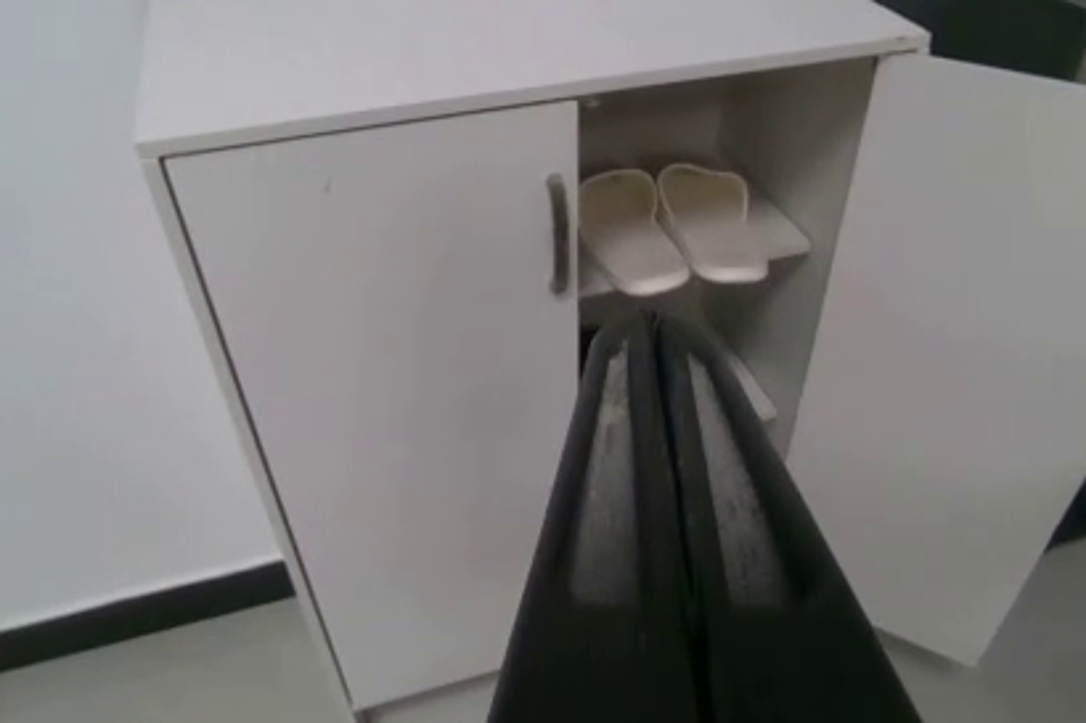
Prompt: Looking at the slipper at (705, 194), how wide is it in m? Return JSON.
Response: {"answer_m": 0.075}

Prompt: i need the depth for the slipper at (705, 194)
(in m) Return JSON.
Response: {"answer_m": 0.770}

